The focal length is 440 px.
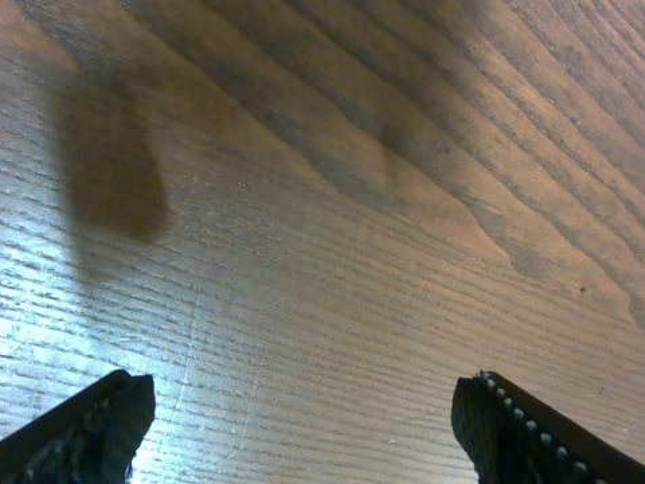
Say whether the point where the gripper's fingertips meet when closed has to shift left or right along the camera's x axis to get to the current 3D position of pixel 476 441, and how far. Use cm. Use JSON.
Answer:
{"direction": "right", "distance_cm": 3.8}

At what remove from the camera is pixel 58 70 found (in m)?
0.104

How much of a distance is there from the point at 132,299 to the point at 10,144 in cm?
5.1

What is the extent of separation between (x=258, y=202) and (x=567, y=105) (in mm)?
121

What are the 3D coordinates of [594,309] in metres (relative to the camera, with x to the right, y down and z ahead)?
(0.123, 0.031, 0.201)

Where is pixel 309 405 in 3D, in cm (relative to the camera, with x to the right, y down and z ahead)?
(-0.5, 5.9, 15.8)

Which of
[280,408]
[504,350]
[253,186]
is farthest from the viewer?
[504,350]

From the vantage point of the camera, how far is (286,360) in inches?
5.91

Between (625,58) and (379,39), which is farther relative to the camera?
(625,58)

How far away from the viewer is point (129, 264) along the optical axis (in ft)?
0.403

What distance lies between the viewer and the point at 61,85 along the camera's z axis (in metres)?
0.105

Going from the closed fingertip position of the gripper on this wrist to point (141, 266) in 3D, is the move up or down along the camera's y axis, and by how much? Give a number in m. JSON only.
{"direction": "up", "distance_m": 0.027}

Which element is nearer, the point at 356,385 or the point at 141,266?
the point at 141,266

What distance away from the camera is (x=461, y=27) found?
14.0 centimetres

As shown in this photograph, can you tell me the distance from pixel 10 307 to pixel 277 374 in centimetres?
8.3

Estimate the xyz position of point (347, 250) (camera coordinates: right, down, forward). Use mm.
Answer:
(8, 3, 147)

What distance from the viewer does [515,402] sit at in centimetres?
8.0

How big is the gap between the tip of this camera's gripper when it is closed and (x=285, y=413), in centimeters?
6.7

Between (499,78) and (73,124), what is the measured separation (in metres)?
0.134

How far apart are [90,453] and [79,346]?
0.057 m

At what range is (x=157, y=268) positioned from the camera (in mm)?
126

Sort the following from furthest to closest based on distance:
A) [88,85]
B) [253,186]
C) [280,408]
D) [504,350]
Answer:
[504,350]
[280,408]
[253,186]
[88,85]

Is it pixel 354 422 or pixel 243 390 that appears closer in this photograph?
pixel 243 390

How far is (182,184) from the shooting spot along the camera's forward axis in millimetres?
122

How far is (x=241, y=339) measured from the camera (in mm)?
142

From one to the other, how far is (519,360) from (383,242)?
9.2 cm

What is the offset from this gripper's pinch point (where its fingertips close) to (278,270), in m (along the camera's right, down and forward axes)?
(-0.009, -0.025, 0.045)
